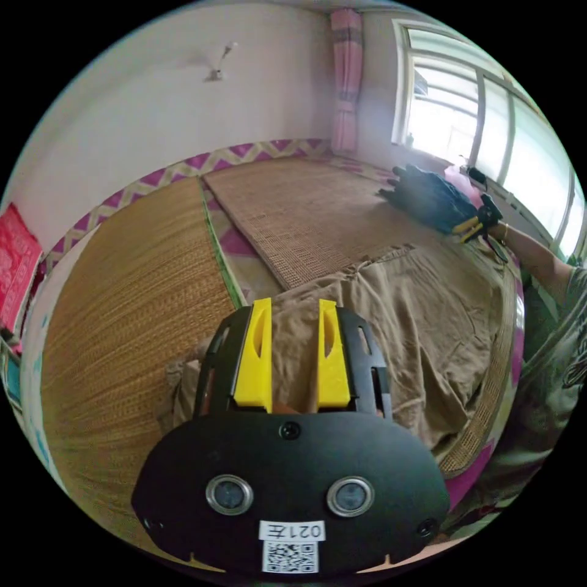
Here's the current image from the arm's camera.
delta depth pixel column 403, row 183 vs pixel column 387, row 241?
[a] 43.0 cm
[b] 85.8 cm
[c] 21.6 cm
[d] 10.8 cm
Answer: d
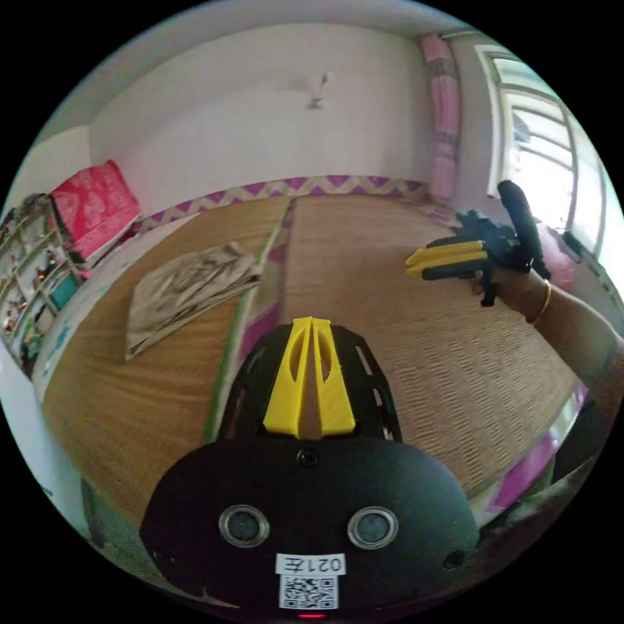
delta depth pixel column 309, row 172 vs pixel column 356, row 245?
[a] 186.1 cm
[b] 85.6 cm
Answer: b
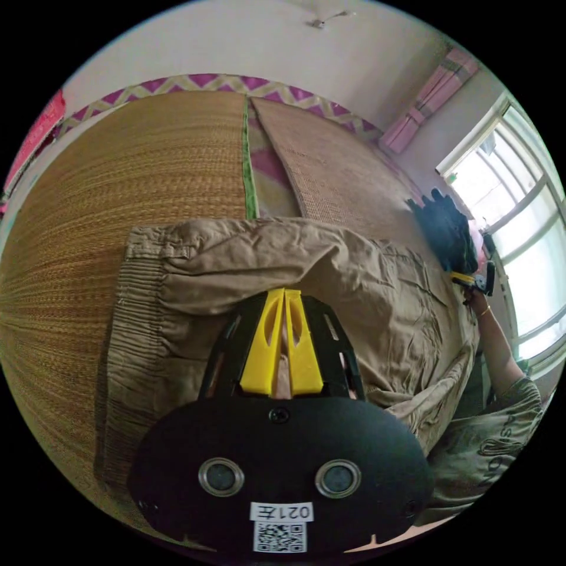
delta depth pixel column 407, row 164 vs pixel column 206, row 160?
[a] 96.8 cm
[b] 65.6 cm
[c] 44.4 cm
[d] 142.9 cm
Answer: a
